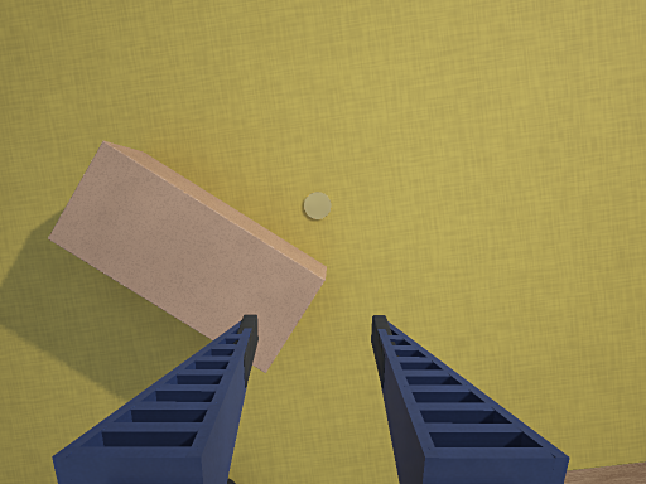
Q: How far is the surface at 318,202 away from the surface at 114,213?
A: 17.3 cm.
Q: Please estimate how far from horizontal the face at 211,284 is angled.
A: 0°.
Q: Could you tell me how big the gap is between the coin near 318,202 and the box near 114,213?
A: 3.2 cm.
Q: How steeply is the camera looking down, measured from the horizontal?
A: 85°.
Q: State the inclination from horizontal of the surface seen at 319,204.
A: 0°.
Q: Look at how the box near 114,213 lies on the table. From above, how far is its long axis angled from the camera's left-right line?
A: 32°.
